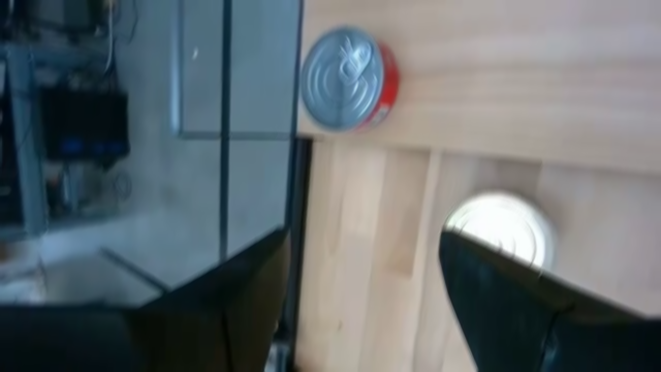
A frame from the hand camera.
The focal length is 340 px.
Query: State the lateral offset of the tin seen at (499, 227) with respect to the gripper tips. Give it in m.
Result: 0.119 meters to the right
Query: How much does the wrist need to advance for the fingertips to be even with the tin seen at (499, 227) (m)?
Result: 0.137 meters
